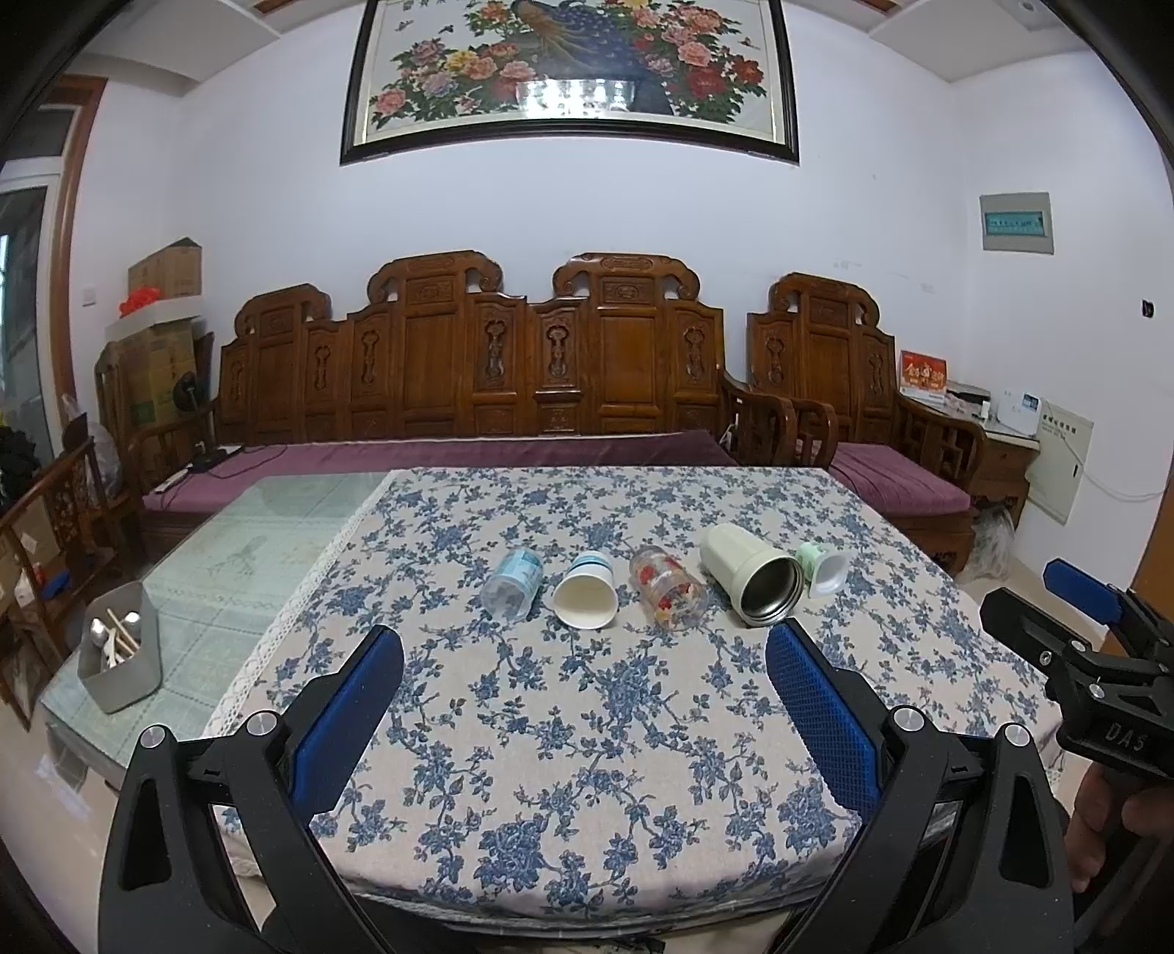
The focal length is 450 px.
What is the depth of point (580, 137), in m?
1.273
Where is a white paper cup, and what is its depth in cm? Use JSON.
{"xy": [585, 601], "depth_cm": 48.8}
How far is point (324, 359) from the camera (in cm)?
149.3
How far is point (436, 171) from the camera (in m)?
1.300
